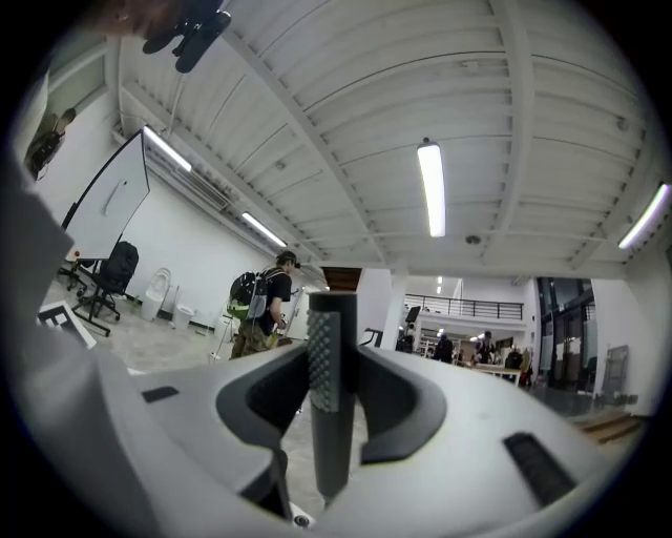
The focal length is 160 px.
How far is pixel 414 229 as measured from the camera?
233.3 centimetres

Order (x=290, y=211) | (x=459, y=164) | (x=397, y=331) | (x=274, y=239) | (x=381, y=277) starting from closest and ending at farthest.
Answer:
(x=459, y=164), (x=397, y=331), (x=290, y=211), (x=274, y=239), (x=381, y=277)

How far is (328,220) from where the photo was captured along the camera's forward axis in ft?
9.21

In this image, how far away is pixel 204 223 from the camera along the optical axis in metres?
3.05

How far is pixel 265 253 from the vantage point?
14.652 feet

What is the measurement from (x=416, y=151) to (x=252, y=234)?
13.546ft

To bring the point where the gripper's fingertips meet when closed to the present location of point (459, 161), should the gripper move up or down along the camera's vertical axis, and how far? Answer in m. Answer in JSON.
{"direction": "up", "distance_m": 1.109}

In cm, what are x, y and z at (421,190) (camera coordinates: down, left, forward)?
(-92.3, -103.4, 167.4)

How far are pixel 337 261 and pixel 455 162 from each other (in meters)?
3.12

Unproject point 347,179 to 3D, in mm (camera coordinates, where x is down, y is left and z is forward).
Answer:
(-1126, -138, 1876)

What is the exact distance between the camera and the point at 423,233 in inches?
89.20

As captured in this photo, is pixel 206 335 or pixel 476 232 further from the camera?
pixel 206 335

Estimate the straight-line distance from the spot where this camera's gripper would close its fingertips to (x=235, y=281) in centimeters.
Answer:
153.4

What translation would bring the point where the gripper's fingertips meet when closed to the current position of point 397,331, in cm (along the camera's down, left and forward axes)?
(105.6, -105.5, 239.4)

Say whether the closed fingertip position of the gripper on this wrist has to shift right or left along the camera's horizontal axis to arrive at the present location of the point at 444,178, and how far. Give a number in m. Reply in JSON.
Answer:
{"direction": "right", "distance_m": 1.198}

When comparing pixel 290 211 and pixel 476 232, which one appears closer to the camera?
pixel 476 232

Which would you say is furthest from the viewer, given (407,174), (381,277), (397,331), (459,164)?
(381,277)

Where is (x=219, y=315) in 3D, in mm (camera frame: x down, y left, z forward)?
(1248, 2961, 3408)

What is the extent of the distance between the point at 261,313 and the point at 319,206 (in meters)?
1.93

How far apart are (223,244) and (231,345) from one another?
2.44 meters

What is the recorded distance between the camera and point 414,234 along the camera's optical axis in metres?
2.27

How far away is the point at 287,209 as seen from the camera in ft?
9.37

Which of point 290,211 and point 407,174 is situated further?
point 290,211

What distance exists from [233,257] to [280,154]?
3.05 metres

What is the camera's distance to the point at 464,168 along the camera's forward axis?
120.4cm

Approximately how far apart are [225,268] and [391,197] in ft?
13.19

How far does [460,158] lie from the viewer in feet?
3.71
